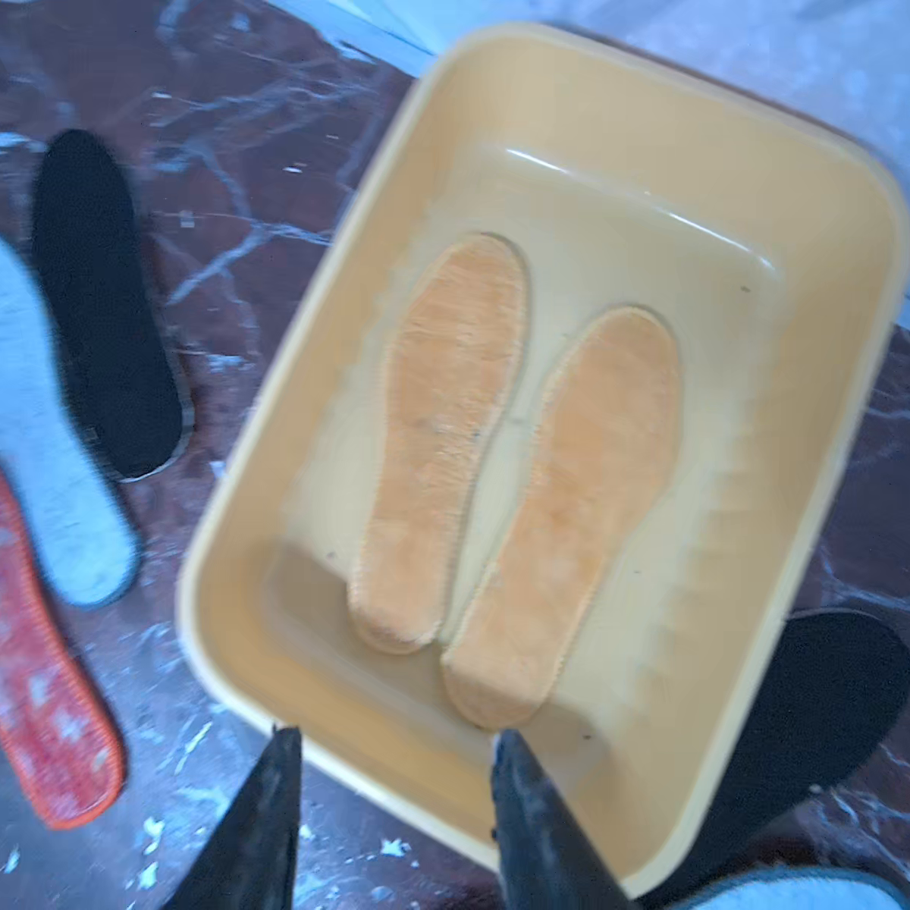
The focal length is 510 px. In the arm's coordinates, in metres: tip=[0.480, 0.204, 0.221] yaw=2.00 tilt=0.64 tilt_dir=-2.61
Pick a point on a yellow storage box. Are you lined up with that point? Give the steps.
Yellow storage box: at (608, 135)
Where the gripper would land if lowered straight down: (417, 619)
Error right in the image ≈ 0.107 m
Error up in the image ≈ 0.251 m
Image right, in the arm's axes = (cos(yaw), sin(yaw)) = (cos(2.00), sin(2.00)) = (-0.416, 0.909)
Image up, in the arm's axes = (-sin(yaw), cos(yaw)) = (-0.909, -0.416)
Move = error right * image right + error up * image up = 0.107 * (-0.416, 0.909) + 0.251 * (-0.909, -0.416) = (-0.273, -0.007) m
New position = tip + move = (0.480, 0.204) + (-0.273, -0.007) = (0.207, 0.197) m
Length of the move = sqrt((-0.273)^2 + (-0.007)^2) = 0.273 m
Lined up (within 0.02 m)? 0.273 >= 0.02, so no
